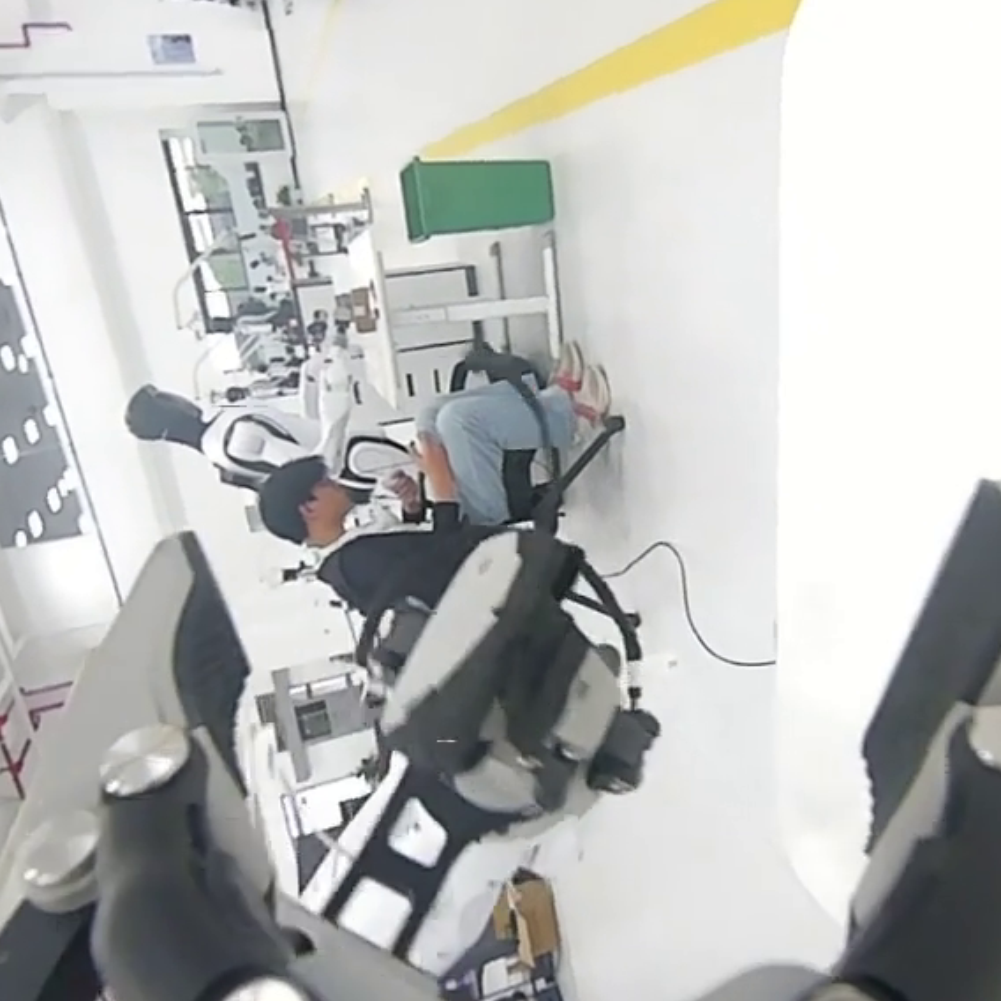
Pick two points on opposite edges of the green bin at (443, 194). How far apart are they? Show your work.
True size ≈ 49.6 cm
Edges: (402, 202), (552, 183)
Size in the image = sqrt((552 - 402)^2 + (202 - 183)^2) = 151 px
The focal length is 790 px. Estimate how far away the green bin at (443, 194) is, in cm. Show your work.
Depth = focal length * true size / size in the image = 790 * 49.6 / 151 = 259.5 cm
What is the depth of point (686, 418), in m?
2.039
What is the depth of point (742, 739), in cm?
203.5
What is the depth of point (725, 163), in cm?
166.9
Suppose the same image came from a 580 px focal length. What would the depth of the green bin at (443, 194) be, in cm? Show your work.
Depth = focal length * true size / size in the image = 580 * 49.6 / 151 = 190.5 cm
